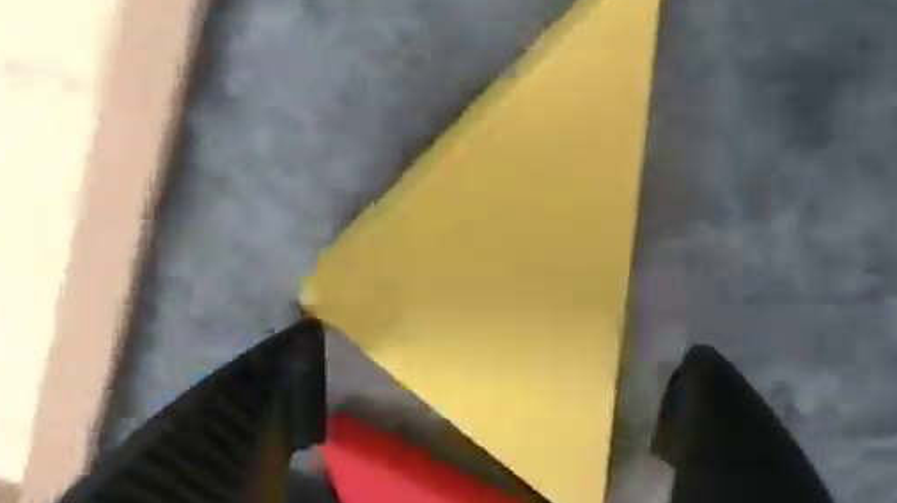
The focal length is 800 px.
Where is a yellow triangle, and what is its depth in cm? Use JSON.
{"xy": [477, 280], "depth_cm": 11.5}
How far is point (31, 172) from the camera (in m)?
0.121
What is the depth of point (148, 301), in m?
0.134
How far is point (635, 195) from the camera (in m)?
0.108
